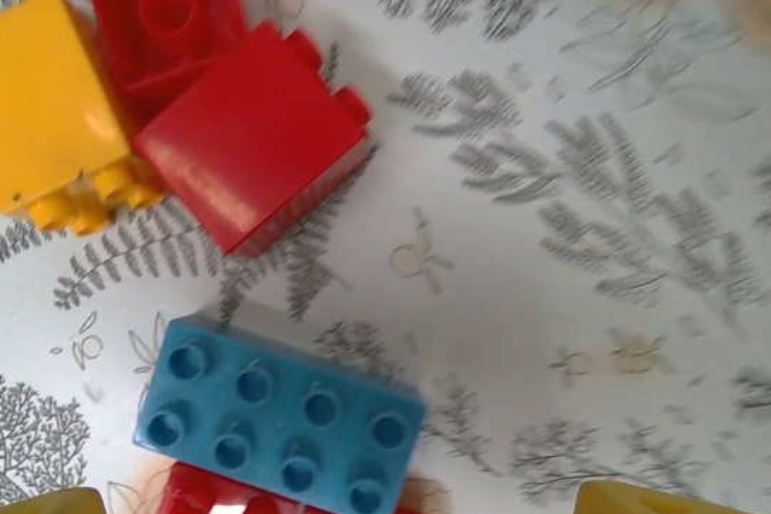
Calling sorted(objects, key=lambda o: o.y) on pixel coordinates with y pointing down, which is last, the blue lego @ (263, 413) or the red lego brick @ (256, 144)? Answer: the blue lego
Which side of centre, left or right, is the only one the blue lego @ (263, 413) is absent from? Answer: right
